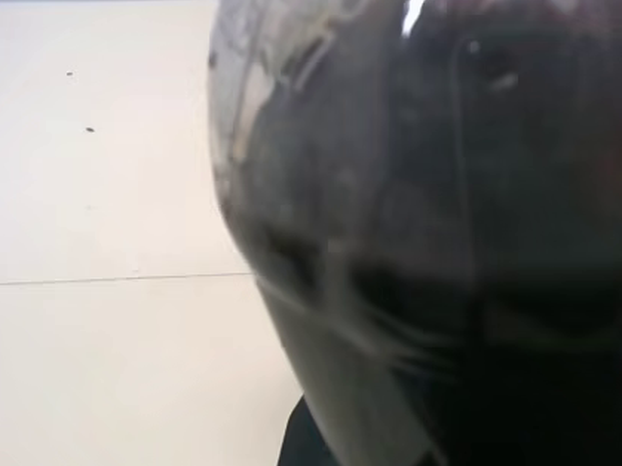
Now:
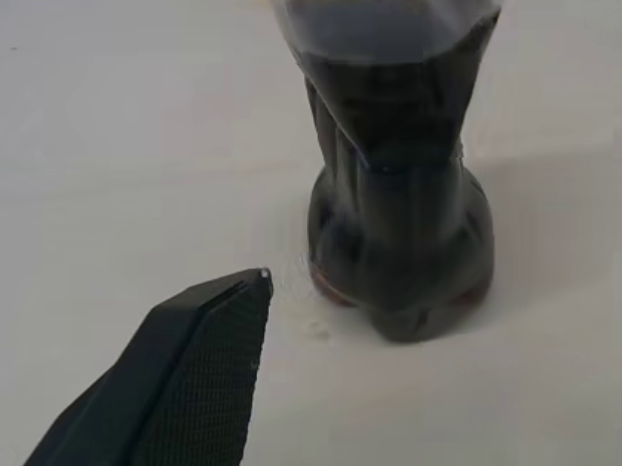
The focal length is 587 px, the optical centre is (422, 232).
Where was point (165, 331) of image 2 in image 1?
on the gripper
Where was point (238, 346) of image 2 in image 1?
on the gripper
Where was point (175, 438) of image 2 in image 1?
on the gripper
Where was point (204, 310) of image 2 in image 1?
on the gripper
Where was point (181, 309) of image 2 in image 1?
on the gripper
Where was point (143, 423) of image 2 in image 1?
on the gripper
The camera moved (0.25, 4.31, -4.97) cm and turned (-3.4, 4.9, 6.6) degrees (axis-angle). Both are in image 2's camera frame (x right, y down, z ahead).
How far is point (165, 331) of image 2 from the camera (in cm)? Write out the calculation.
In image 1: it moves with the camera, so can't triangulate
Estimated depth ~ 7.2 cm
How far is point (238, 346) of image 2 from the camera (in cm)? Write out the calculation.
In image 1: it moves with the camera, so can't triangulate
Estimated depth ~ 8.6 cm
